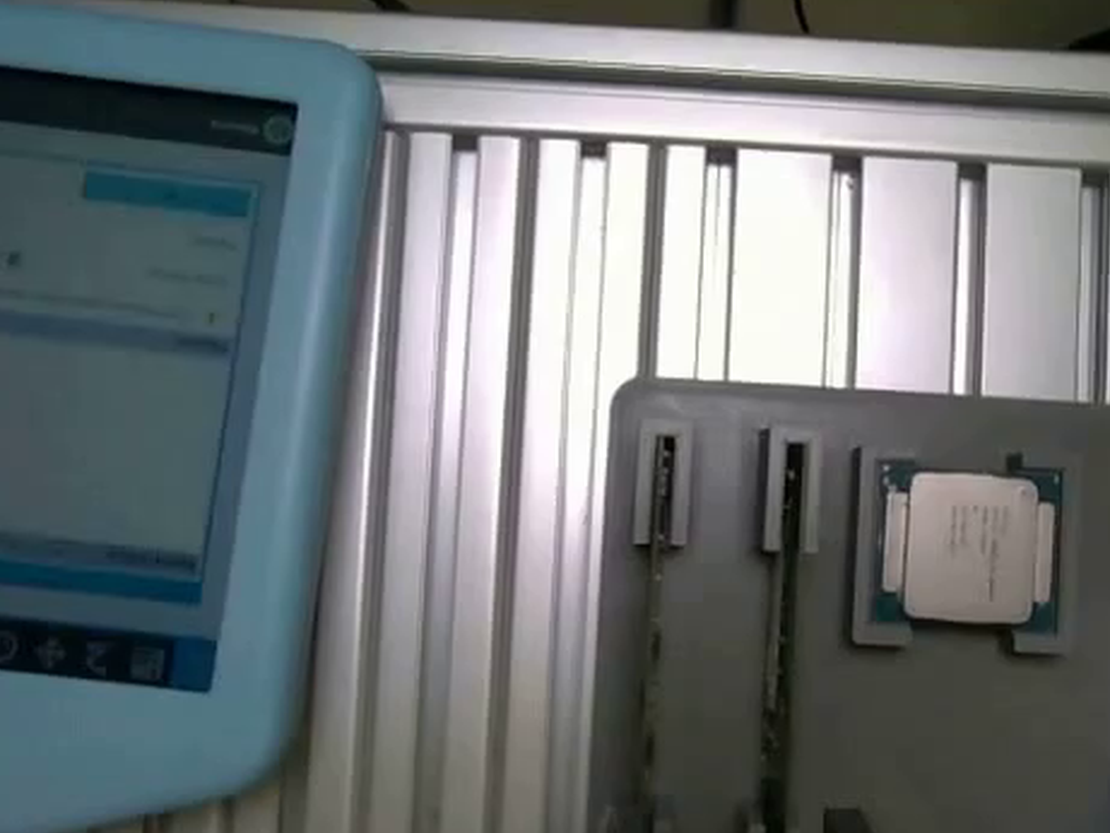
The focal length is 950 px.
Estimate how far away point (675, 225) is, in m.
0.30
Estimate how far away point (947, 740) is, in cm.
28.2
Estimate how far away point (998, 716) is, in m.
0.28
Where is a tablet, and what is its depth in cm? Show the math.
Pixel: (131, 196)
Edges: (137, 20), (137, 814)
Size in pixels = 814 - 20 = 794 px
Real size ≈ 21.6 cm
Distance = focal length * real size / size in pixels = 950 * 21.6 / 794 = 25.8 cm
